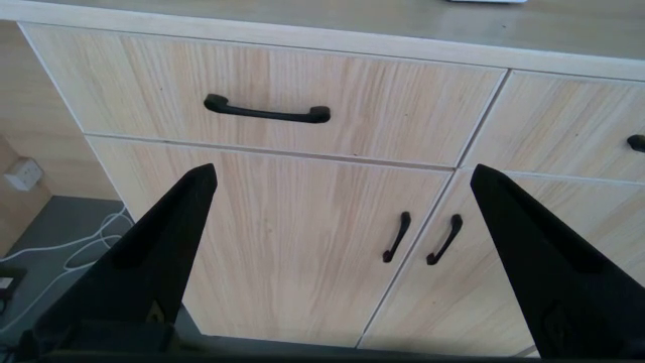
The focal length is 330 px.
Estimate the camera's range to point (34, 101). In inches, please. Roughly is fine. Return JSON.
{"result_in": 39}
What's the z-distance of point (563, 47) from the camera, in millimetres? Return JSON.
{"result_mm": 288}
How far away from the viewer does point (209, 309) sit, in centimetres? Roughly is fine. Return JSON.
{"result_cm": 78}
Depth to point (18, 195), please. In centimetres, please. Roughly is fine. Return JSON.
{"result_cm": 117}
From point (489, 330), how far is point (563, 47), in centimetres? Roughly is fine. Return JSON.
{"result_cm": 71}
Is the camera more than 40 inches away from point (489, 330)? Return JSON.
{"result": false}
